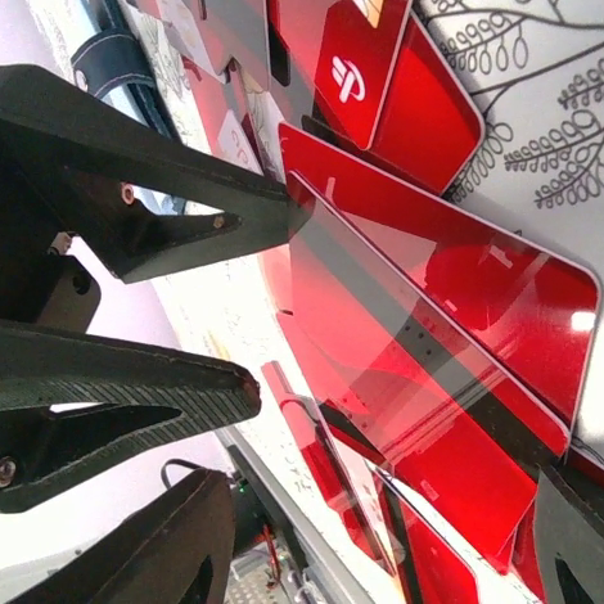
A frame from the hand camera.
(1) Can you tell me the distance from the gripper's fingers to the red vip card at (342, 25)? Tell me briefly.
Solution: About 0.081 metres from the red vip card at (342, 25).
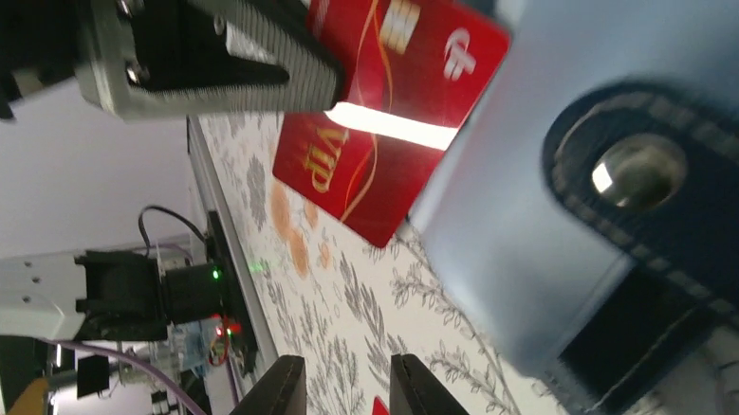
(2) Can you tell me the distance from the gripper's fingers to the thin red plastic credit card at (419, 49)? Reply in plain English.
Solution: About 0.084 metres from the thin red plastic credit card at (419, 49).
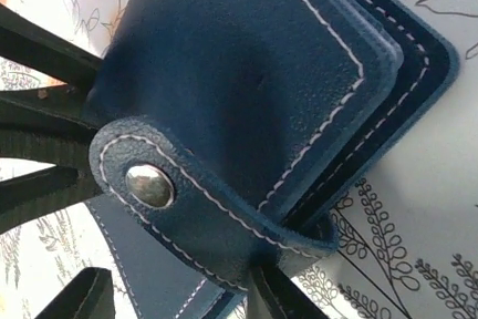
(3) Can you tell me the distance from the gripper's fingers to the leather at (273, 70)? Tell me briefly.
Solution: About 0.047 metres from the leather at (273, 70).
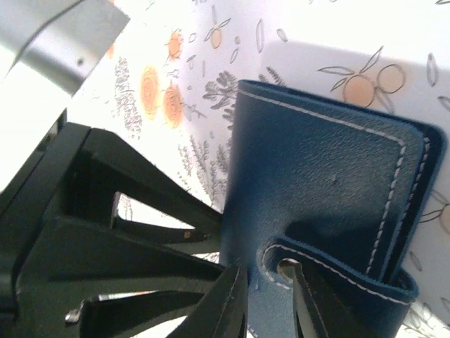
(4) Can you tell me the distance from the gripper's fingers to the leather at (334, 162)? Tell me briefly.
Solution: About 0.041 metres from the leather at (334, 162).
